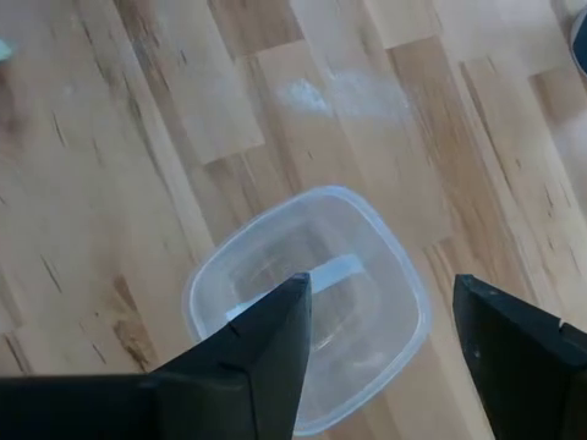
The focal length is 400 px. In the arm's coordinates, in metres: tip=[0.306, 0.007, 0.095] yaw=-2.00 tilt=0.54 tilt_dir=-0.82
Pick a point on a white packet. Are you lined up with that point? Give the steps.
White packet: pixel (325, 275)
Spot straight below the gripper: (323, 281)
Gap right in the image ≈ 0.001 m
Gap up in the image ≈ 0.004 m
Image right, in the arm's axes = (cos(yaw), sin(yaw)) = (cos(-2.00), sin(-2.00)) = (-0.416, -0.909)
Image up, in the arm's axes = (-sin(yaw), cos(yaw)) = (0.909, -0.416)
Move = gap right * image right + gap up * image up = 0.001 * (-0.416, -0.909) + 0.004 * (0.909, -0.416) = (0.003, -0.003) m
Goal = tip + move = (0.306, 0.007) + (0.003, -0.003) = (0.309, 0.004) m
Length of the move = sqrt(0.003^2 + (-0.003)^2) = 0.004 m
Lined up (within 0.02 m)? 0.004 < 0.02, so yes
